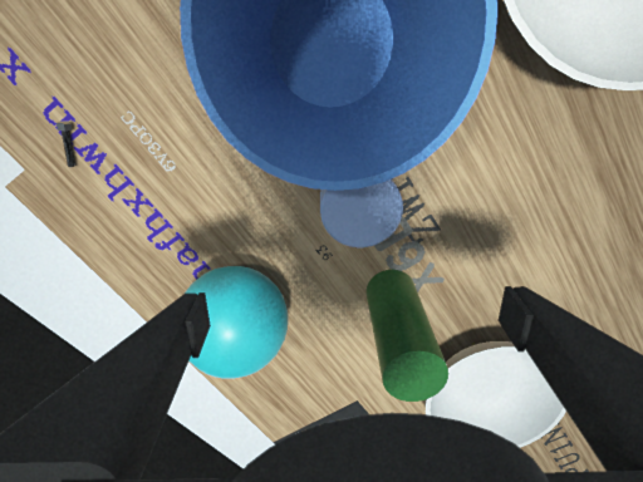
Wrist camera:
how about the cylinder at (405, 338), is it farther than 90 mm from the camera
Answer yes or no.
Yes

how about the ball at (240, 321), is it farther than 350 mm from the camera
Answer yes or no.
No

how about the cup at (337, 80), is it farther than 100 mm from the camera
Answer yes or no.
Yes

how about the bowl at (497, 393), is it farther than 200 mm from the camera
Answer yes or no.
Yes

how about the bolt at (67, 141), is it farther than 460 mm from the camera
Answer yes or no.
No

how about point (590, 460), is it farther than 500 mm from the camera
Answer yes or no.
No

